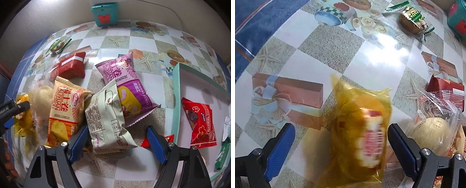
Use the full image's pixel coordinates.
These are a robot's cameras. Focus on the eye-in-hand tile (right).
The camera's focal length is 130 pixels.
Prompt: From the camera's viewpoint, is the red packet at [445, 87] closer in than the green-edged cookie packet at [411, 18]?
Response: Yes

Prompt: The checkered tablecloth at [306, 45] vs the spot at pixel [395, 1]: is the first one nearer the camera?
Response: Yes

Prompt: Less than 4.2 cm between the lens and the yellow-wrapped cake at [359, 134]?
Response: No

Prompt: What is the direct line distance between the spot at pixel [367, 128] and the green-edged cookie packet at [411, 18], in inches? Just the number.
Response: 7.3

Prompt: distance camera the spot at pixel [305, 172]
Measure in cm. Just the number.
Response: 11.7

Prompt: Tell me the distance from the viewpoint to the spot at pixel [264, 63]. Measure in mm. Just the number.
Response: 137

